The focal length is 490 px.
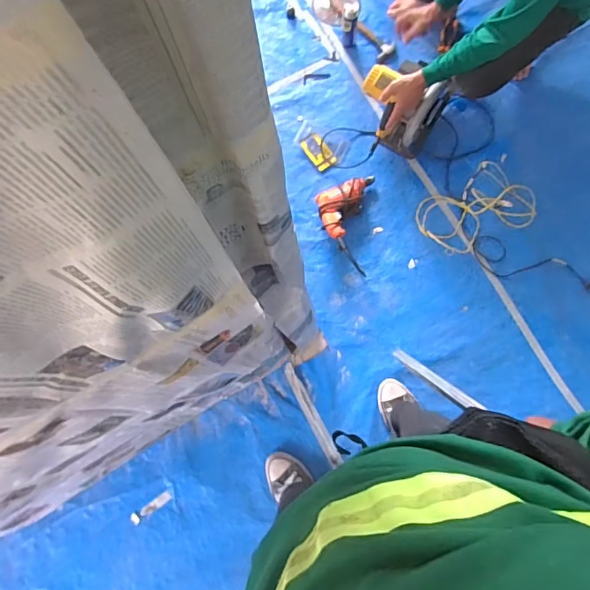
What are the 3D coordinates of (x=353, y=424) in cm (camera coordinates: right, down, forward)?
(16.5, 35.9, 137.6)

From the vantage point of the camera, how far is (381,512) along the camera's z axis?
0.340 meters

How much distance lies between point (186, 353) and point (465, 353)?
3.098 feet

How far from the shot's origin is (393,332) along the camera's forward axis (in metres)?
1.418

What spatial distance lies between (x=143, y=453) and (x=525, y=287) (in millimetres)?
1186

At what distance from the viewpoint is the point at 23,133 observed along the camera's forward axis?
8.49 inches

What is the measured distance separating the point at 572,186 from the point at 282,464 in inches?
48.32

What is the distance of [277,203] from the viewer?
1.676ft

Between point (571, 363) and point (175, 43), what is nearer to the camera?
point (175, 43)

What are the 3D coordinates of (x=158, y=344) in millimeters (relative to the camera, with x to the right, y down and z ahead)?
(-158, 56, 582)

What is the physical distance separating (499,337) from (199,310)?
109.5cm

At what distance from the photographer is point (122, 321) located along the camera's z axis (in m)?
0.433

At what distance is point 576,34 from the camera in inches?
62.34

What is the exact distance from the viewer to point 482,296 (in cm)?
141.7

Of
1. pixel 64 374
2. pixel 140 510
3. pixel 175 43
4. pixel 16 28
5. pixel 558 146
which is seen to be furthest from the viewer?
pixel 558 146

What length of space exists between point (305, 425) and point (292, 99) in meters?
1.022

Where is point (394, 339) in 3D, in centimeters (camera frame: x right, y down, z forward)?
(29.3, 12.8, 141.3)

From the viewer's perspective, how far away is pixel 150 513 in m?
1.345

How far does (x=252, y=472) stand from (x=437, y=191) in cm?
99.7

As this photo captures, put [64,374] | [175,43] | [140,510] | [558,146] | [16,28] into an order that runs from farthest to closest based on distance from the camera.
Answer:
1. [558,146]
2. [140,510]
3. [64,374]
4. [175,43]
5. [16,28]

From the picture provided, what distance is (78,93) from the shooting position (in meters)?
0.211

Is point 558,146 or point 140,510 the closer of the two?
point 140,510

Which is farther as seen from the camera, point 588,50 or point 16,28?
point 588,50
